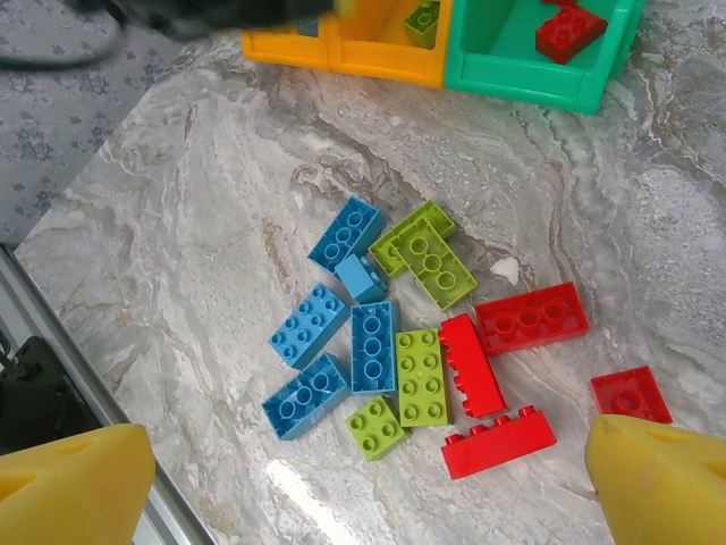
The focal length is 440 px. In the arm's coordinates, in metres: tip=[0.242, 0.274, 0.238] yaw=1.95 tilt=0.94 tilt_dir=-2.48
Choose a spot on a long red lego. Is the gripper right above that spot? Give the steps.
Long red lego: at (523, 436)
Spot straight below the gripper: (486, 464)
Offset right in the picture ≈ 0.023 m
Offset up in the picture ≈ 0.015 m
Picture right, in the arm's axes = (cos(yaw), sin(yaw)) = (cos(1.95), sin(1.95)) = (-0.370, 0.929)
Picture up, in the arm's axes = (-sin(yaw), cos(yaw)) = (-0.929, -0.370)
Move = offset right × picture right + offset up × picture up = 0.023 × (-0.370, 0.929) + 0.015 × (-0.929, -0.370) = (-0.022, 0.016) m
Target = tip + move = (0.242, 0.274) + (-0.022, 0.016) = (0.220, 0.290) m
Distance to move = √((-0.022)² + 0.016²) = 0.027 m
Lined up (within 0.02 m)? 0.027 ≥ 0.02, so no
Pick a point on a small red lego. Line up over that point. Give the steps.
Small red lego: at (629, 392)
Spot straight below the gripper: (486, 464)
Offset right in the picture ≈ 0.083 m
Offset up in the picture ≈ 0.036 m
Picture right, in the arm's axes = (cos(yaw), sin(yaw)) = (cos(1.95), sin(1.95)) = (-0.370, 0.929)
Picture up, in the arm's axes = (-sin(yaw), cos(yaw)) = (-0.929, -0.370)
Move = offset right × picture right + offset up × picture up = 0.083 × (-0.370, 0.929) + 0.036 × (-0.929, -0.370) = (-0.064, 0.064) m
Target = tip + move = (0.242, 0.274) + (-0.064, 0.064) = (0.178, 0.338) m
Distance to move = √((-0.064)² + 0.064²) = 0.091 m
Lined up to begin with (within 0.02 m)? 0.091 ≥ 0.02, so no
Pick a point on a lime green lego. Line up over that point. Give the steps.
Lime green lego: at (374, 426)
Spot straight below the gripper: (486, 464)
Offset right in the picture ≈ -0.071 m
Offset up in the picture ≈ 0.026 m
Picture right, in the arm's axes = (cos(yaw), sin(yaw)) = (cos(1.95), sin(1.95)) = (-0.370, 0.929)
Picture up, in the arm's axes = (-sin(yaw), cos(yaw)) = (-0.929, -0.370)
Move = offset right × picture right + offset up × picture up = -0.071 × (-0.370, 0.929) + 0.026 × (-0.929, -0.370) = (0.002, -0.076) m
Target = tip + move = (0.242, 0.274) + (0.002, -0.076) = (0.244, 0.198) m
Distance to move = √(0.002² + (-0.076)²) = 0.076 m
Lined up to begin with (within 0.02 m)? 0.076 ≥ 0.02, so no
